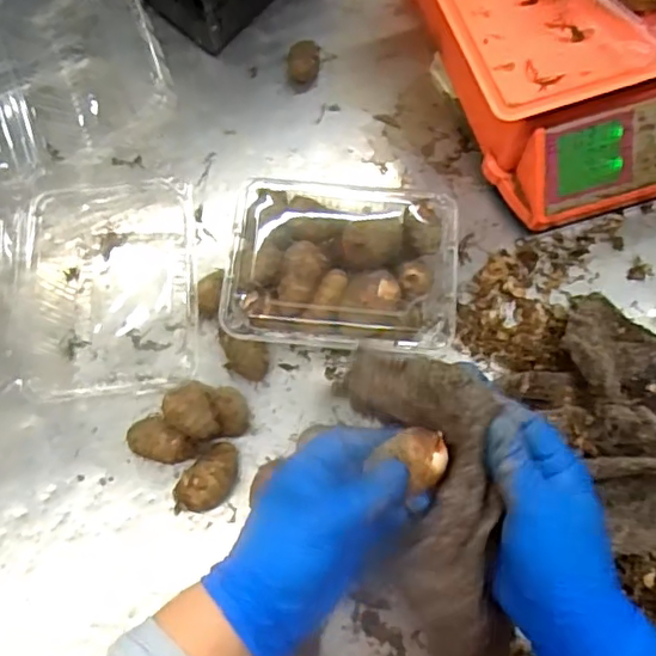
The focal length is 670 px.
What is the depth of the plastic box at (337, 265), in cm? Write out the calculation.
Opposite edges: (228, 265), (458, 265)
Physical size ≈ 18.2 cm
Size in the image = 458 − 228 = 230 px
Distance from the camera = focal length × physical size / size in the image = 670 × 18.2 / 230 = 53.0 cm
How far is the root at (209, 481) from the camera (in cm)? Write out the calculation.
Opposite edges: (235, 446), (178, 510)
Physical size ≈ 6.4 cm
Size in the image = √((235 − 178)² + (510 − 446)²) = 86 px
Distance from the camera = focal length × physical size / size in the image = 670 × 6.4 / 86 = 49.9 cm
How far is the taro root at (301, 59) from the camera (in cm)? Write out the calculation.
Opposite edges: (303, 40), (303, 85)
Physical size ≈ 4.2 cm
Size in the image = 85 − 40 = 45 px
Distance from the camera = focal length × physical size / size in the image = 670 × 4.2 / 45 = 62.5 cm
